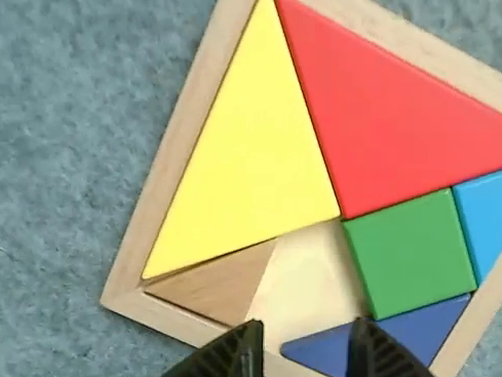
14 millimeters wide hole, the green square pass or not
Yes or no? no
